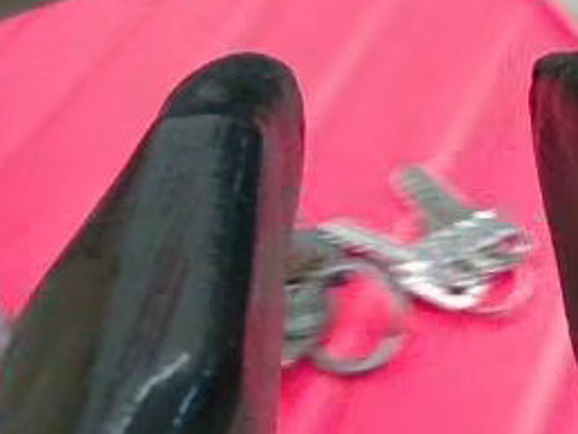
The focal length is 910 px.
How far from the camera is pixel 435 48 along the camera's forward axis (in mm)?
291

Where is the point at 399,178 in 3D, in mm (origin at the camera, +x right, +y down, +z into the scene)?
(31, -11, 254)

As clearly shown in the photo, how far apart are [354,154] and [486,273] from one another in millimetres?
65

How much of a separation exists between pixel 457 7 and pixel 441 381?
14.3 cm

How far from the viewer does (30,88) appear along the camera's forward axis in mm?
336

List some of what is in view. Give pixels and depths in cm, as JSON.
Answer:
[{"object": "keys", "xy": [403, 261], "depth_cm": 22.5}]

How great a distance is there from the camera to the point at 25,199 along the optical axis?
0.977ft

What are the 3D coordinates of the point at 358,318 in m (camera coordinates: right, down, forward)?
(0.017, 0.025, 0.228)

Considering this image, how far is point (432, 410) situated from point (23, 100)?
197mm

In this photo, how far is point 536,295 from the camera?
21.8 cm

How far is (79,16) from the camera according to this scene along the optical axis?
14.22 inches

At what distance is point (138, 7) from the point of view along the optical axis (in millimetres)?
356

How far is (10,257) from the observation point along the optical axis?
0.931ft

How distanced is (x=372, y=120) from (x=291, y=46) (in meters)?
0.052

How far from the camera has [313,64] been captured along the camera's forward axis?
0.303 meters
